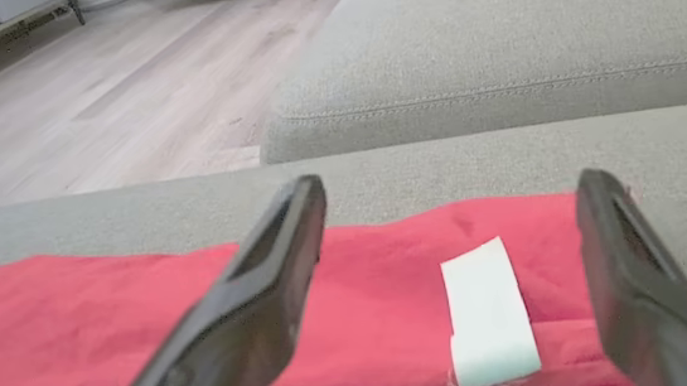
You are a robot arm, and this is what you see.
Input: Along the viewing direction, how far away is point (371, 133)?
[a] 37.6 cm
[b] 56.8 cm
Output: b
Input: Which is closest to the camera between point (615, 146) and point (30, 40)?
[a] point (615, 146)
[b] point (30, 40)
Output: a
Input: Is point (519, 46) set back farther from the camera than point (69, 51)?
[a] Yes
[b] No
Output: b
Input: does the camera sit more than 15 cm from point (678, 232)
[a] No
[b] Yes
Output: b
